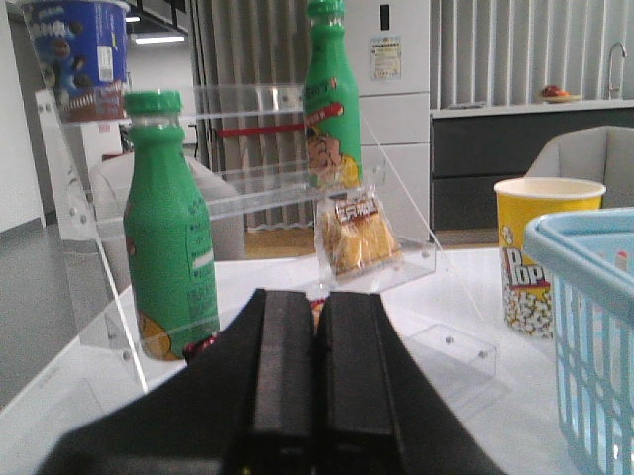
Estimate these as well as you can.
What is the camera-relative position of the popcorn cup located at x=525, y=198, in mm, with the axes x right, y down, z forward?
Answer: [238, -20, 560]
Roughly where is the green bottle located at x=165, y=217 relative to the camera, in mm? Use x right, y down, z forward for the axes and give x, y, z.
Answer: [-114, 1, 365]
